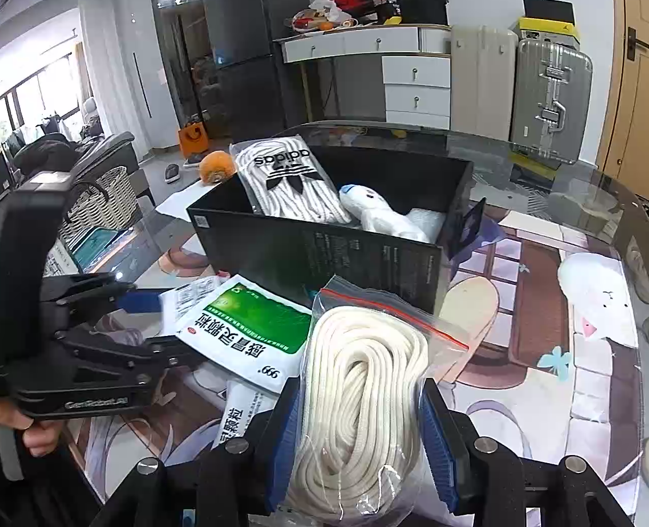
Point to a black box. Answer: (x=345, y=259)
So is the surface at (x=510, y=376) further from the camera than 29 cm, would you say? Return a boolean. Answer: False
